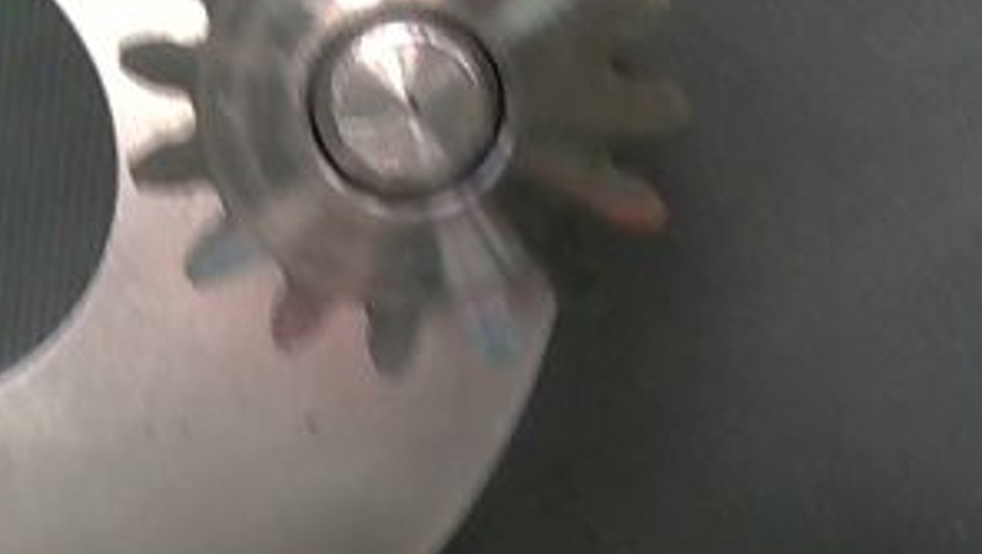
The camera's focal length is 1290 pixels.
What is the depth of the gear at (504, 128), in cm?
12.8
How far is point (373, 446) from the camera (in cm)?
13.7
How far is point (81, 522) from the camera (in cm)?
13.6
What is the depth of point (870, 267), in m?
0.144
